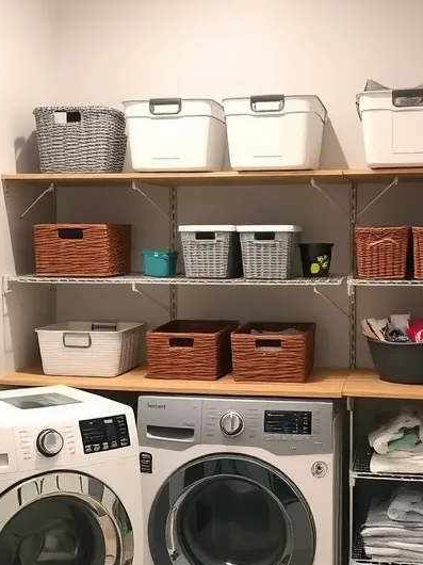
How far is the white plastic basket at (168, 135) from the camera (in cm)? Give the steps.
Endpoints: (126, 134), (226, 134)
Physical size ≈ 33.4 cm
Apparent size = 226 − 126 = 100 px
Focal length ≈ 1000 px
Depth = focal length × physical size ÷ apparent size = 1000 × 33.4 ÷ 100 = 334.0 cm
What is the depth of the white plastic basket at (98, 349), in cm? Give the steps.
Endpoints: (38, 349), (144, 349)
Physical size ≈ 36.9 cm
Apparent size = 144 − 38 = 106 px
Depth = focal length × physical size ÷ apparent size = 1000 × 36.9 ÷ 106 = 348.1 cm
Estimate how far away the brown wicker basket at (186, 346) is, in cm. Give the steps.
Endpoints: (145, 350), (231, 352)
Physical size ≈ 28.8 cm
Apparent size = √((231 − 145)² + (352 − 350)²) = 86 px
Depth = focal length × physical size ÷ apparent size = 1000 × 28.8 ÷ 86 = 334.9 cm
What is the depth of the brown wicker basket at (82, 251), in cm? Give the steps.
Endpoints: (33, 250), (131, 250)
Physical size ≈ 34.4 cm
Apparent size = 131 − 33 = 98 px
Depth = focal length × physical size ÷ apparent size = 1000 × 34.4 ÷ 98 = 351.0 cm
